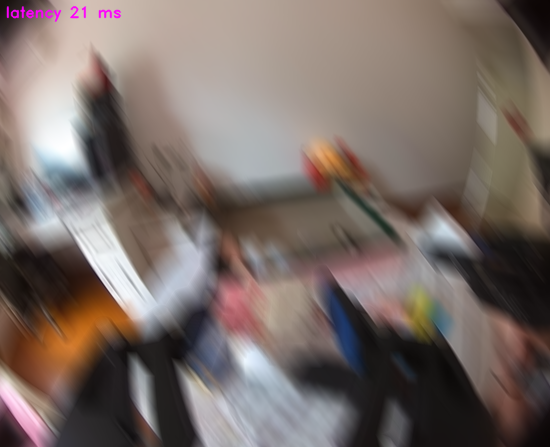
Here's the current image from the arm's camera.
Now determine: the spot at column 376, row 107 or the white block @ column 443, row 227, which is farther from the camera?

The spot at column 376, row 107

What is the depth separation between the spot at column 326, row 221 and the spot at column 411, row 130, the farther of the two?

986 millimetres

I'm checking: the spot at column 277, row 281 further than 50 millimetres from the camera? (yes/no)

Yes

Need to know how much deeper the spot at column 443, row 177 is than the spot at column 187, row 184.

451 millimetres

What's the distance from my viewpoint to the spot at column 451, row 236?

124 millimetres

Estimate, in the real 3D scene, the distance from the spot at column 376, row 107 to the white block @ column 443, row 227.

1609 millimetres

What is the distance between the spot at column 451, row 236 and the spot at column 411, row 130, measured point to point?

1893 millimetres

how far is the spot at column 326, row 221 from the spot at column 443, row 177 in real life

2333 millimetres

